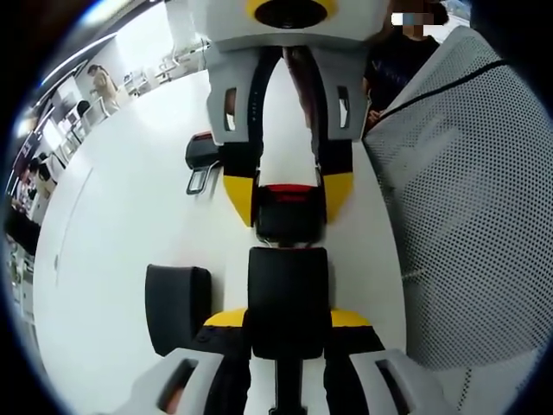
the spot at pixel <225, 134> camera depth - 0.106m
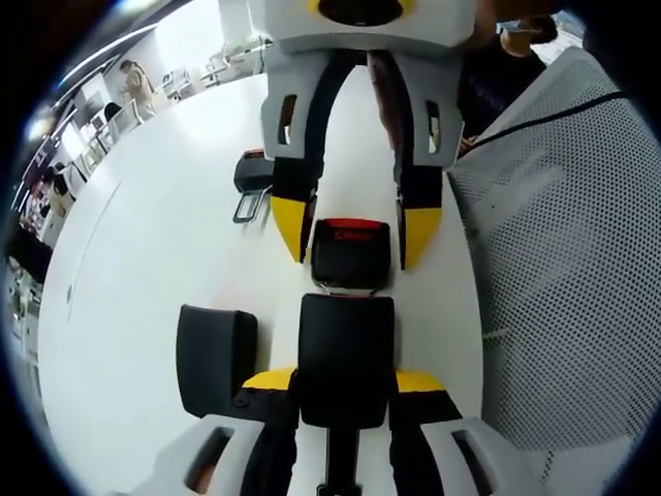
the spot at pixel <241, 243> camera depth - 0.163m
